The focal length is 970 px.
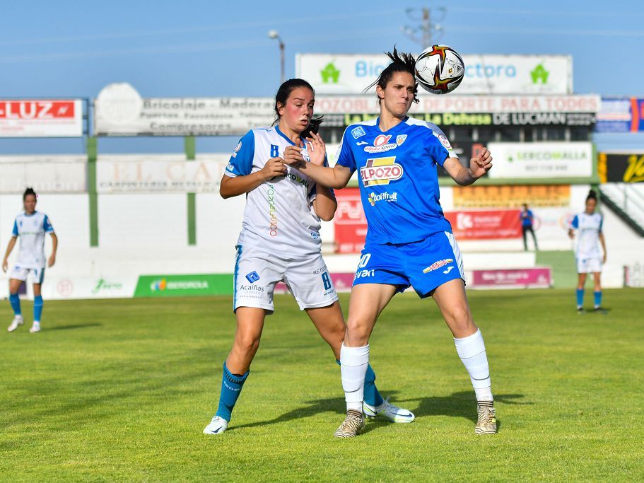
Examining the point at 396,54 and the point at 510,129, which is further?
the point at 510,129

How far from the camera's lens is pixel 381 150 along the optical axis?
6205mm

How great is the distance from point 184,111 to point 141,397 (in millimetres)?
39392

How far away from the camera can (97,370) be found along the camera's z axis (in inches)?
410

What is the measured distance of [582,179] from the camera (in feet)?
156

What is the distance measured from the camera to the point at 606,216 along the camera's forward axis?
4929 cm

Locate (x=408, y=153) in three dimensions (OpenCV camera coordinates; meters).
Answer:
(0.54, -0.55, 6.13)

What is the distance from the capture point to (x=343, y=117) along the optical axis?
4656 cm

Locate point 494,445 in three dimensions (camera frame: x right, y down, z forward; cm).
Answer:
(101, 120, 572)

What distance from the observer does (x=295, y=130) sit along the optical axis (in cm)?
642

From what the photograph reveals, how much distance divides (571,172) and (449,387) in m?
40.8

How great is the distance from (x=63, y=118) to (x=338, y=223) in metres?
14.1

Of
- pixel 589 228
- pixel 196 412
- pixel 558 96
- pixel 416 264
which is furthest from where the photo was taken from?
pixel 558 96

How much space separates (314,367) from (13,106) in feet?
130

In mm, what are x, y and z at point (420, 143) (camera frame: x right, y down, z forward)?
(620, -620, 6141)

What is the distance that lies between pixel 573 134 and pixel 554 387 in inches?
1665

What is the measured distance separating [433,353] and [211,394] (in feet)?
13.3

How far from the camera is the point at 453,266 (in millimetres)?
6089

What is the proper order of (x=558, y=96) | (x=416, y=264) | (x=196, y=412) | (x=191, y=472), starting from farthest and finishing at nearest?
(x=558, y=96)
(x=196, y=412)
(x=416, y=264)
(x=191, y=472)

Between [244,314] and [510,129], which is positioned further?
[510,129]

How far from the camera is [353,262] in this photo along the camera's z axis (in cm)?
3627

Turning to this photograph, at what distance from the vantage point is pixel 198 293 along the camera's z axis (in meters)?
31.4
